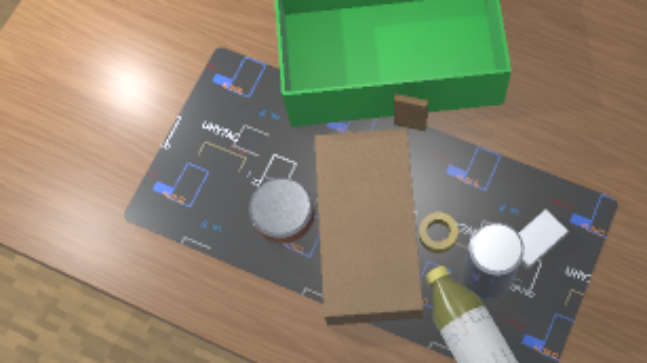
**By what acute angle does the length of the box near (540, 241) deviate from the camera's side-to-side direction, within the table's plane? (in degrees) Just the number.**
40

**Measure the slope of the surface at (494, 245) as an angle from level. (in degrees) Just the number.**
0

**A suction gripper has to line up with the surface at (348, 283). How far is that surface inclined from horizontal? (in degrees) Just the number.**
0

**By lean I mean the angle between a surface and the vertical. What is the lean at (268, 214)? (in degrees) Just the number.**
89

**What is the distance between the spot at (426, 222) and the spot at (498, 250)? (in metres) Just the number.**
0.150

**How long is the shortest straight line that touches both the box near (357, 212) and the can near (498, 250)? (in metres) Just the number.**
0.059

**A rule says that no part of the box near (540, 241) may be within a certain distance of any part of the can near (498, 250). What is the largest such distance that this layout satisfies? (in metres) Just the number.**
0.011

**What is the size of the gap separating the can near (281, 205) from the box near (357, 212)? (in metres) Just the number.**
0.009

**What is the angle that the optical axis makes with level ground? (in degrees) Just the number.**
67

